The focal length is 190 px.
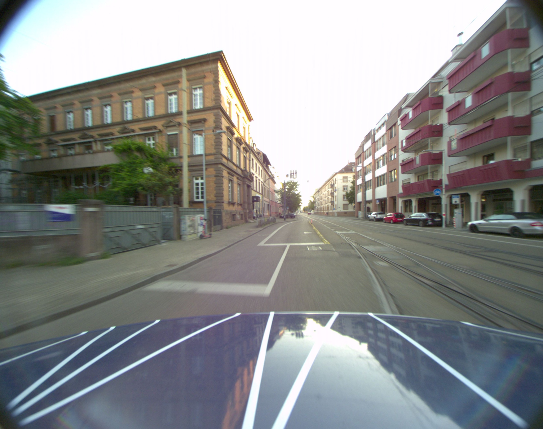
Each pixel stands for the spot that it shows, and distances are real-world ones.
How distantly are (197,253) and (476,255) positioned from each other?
35.8 ft

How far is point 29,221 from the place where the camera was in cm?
546

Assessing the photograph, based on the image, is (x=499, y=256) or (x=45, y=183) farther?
(x=45, y=183)

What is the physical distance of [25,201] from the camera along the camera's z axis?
21.8 meters

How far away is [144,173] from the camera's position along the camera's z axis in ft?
45.9

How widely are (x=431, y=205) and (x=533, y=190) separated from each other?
11732 millimetres

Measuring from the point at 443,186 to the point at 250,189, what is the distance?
70.7 feet

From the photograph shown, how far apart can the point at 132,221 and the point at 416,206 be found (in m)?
28.6

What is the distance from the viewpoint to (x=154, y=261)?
6.95 metres

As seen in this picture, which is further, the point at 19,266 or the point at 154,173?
the point at 154,173

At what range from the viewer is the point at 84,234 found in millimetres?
5906

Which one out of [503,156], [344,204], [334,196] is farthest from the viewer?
[334,196]

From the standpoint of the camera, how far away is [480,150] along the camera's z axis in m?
15.3

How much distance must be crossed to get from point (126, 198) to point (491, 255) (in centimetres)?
2076

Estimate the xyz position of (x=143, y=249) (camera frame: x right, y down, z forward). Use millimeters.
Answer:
(-5571, 1420, 8205)

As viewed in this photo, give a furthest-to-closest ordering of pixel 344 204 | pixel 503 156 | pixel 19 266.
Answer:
1. pixel 344 204
2. pixel 503 156
3. pixel 19 266

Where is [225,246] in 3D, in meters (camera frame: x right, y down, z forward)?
(-2.52, 1.56, 10.13)

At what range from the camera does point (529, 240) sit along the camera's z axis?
984 cm

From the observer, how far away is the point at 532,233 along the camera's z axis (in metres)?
9.99

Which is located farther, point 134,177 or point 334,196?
point 334,196

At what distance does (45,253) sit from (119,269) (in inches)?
81.3

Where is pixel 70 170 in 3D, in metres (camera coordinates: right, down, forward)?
(-19.34, -4.42, 18.22)

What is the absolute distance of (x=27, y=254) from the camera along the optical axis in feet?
17.8
